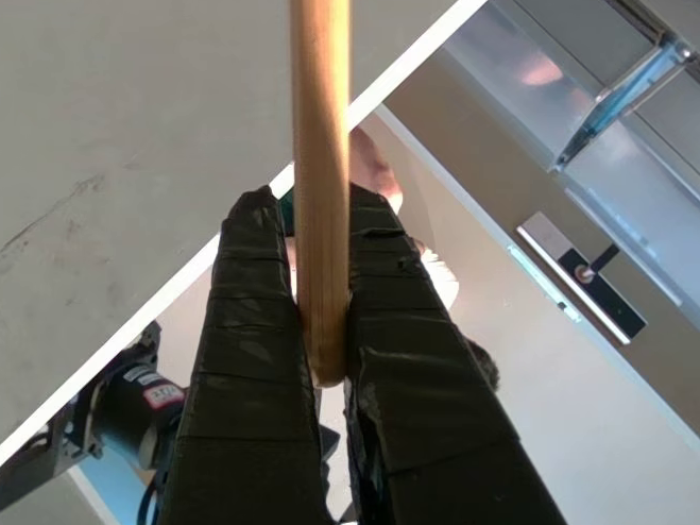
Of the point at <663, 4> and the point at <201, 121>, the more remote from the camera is the point at <663, 4>.
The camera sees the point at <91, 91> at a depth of 0.159 m.
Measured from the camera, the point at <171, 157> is 0.156 m away.
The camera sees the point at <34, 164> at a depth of 0.163 m.
